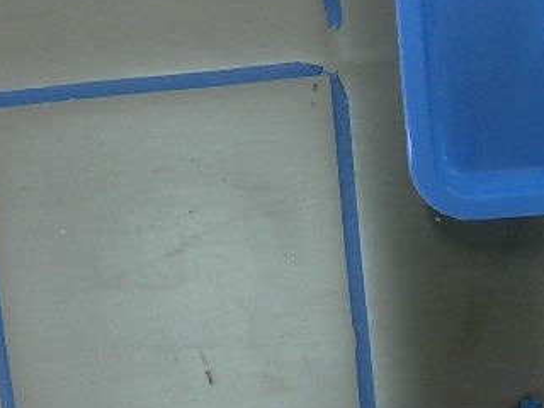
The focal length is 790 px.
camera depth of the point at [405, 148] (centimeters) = 49
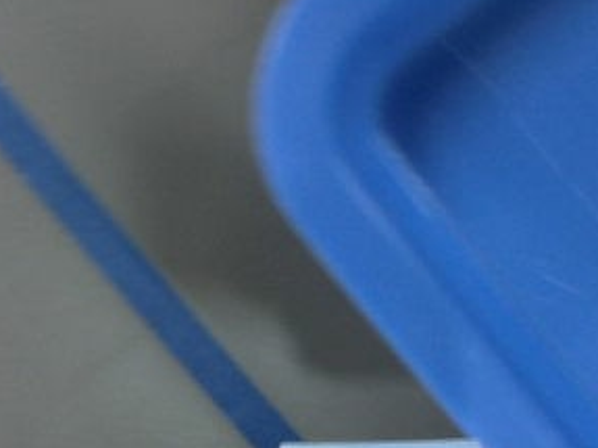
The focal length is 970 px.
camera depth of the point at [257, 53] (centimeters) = 22
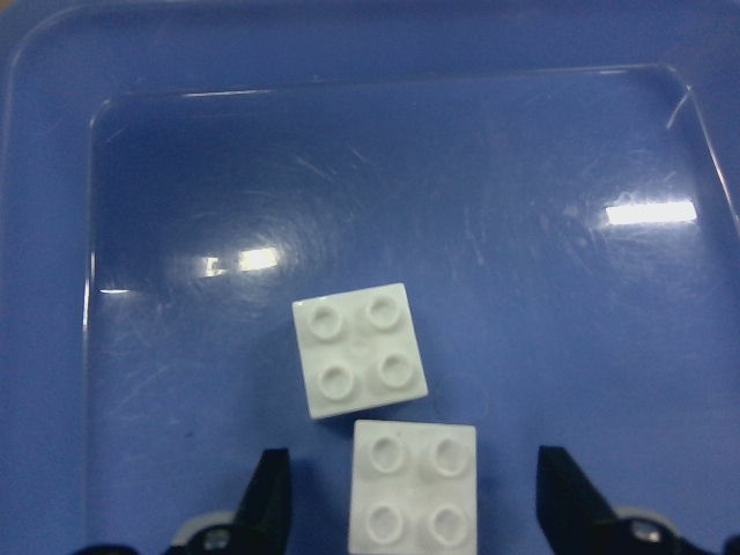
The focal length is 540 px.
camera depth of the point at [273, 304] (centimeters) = 17
